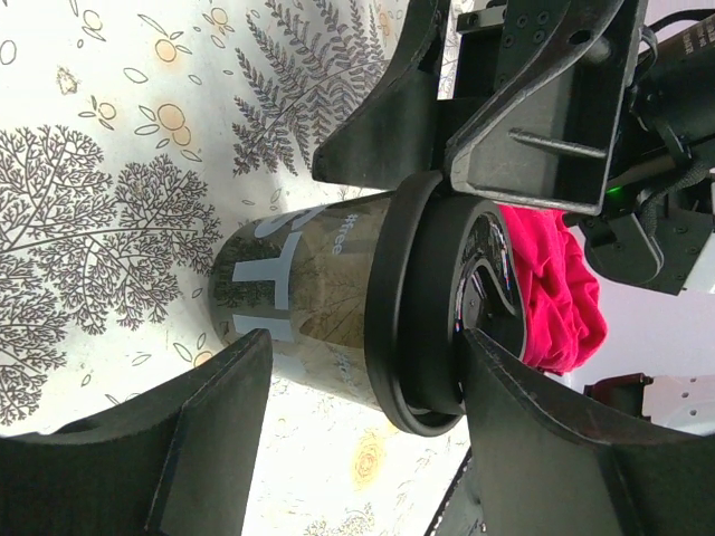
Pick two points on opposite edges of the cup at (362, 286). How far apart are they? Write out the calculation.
Actual size ≈ 7.5 cm
Edge pixels: (339, 204), (403, 430)
Apparent size = sqrt((403 - 339)^2 + (430 - 204)^2) = 235 px
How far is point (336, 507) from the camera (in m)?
0.272
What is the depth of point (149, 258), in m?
0.174
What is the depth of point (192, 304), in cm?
19.0
